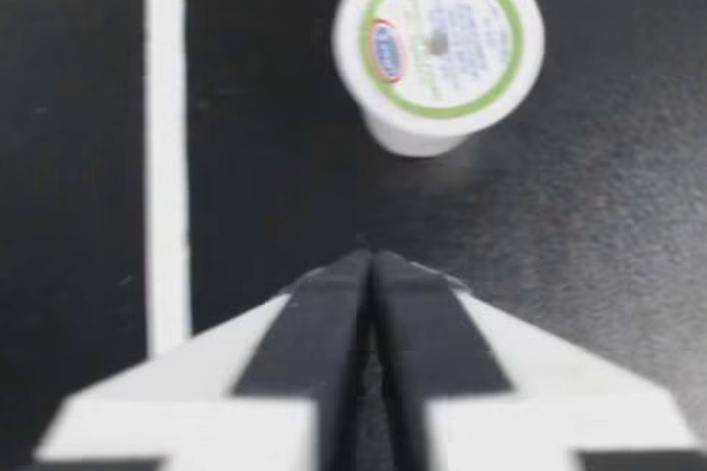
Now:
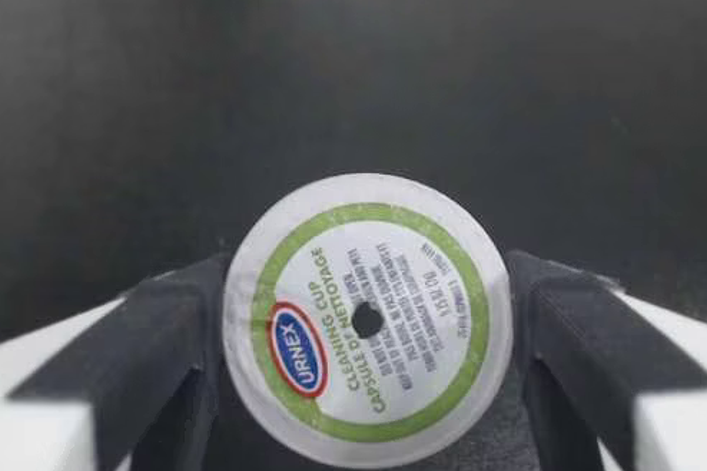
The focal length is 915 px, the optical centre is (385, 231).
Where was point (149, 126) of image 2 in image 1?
out of view
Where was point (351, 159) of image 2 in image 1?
out of view
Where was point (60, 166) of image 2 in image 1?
out of view
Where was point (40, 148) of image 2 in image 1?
out of view
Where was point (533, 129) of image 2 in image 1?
out of view
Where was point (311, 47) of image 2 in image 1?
out of view
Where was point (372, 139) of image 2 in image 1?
out of view
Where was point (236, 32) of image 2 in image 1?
out of view
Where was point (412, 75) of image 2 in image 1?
out of view
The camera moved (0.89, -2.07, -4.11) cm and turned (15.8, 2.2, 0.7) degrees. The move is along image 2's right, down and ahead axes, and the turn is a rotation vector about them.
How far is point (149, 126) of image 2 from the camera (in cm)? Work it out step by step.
Same point in image 1: out of view, so can't triangulate
Depth by eye ~ 33.1 cm
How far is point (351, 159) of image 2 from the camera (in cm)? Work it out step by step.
Same point in image 1: out of view, so can't triangulate
Depth by eye ~ 33.1 cm
